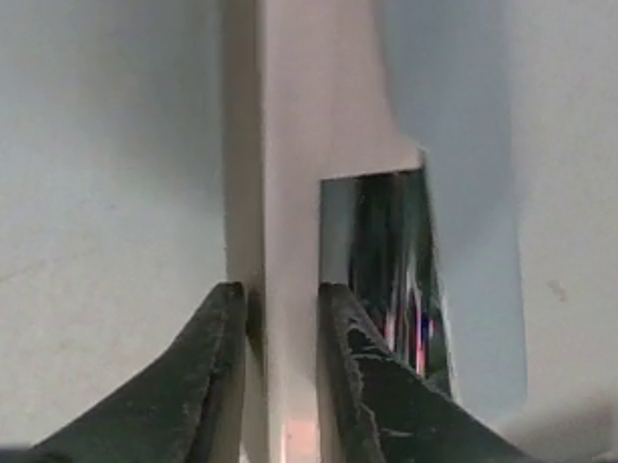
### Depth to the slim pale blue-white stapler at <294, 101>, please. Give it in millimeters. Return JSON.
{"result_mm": 128}

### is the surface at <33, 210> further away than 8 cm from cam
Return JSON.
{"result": true}

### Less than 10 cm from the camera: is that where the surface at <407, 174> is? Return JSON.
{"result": false}

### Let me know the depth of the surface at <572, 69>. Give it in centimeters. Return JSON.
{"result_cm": 17}

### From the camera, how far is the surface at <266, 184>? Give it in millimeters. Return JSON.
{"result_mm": 130}

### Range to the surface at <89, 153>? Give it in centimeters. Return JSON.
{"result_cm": 15}

